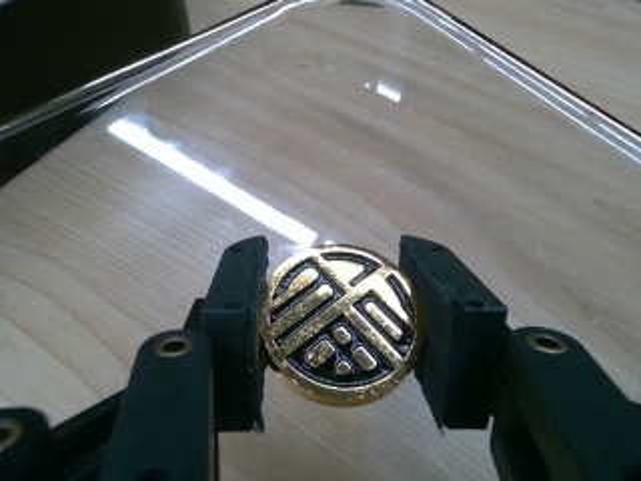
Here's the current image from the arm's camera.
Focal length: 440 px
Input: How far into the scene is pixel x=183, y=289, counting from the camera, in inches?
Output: 6.4 in
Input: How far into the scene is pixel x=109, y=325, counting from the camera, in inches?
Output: 6.0 in
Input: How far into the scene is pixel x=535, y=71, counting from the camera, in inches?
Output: 9.8 in
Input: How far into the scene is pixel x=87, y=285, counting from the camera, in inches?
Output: 6.3 in
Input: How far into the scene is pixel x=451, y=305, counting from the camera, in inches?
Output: 2.9 in
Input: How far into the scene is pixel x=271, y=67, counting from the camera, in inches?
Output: 9.3 in
